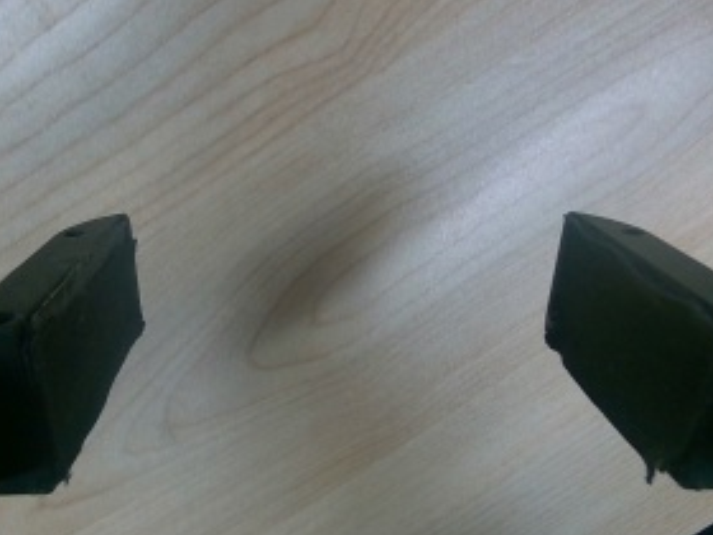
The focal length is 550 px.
- Need the closer of the surface at [36, 355] and the surface at [622, 360] to the camera.
a: the surface at [622, 360]
b: the surface at [36, 355]
- b
- What depth does the camera see the surface at [406, 284] at?
a: 28.7 centimetres
b: 15.5 centimetres
- b
- In this photo, does the surface at [169, 100] lie less than 7 centimetres from the point the shot was taken from?
a: No
b: Yes
- a
- I need the actual distance from the surface at [406, 284] to the surface at [622, 360], not the on-screen one.
a: 7.1 centimetres
b: 32.4 centimetres
c: 15.2 centimetres
d: 3.3 centimetres
- a
- Looking at this photo, what's the depth of the surface at [423, 281]?
a: 15.5 centimetres
b: 33.5 centimetres
c: 22.8 centimetres
d: 10.6 centimetres
- a
- Between the surface at [36, 355] and the surface at [658, 70], how far is it?
a: 16.0 centimetres
b: 7.5 centimetres
c: 3.5 centimetres
- a
- Is the camera more than 6.2 centimetres away from the surface at [658, 70]?
a: No
b: Yes
- b
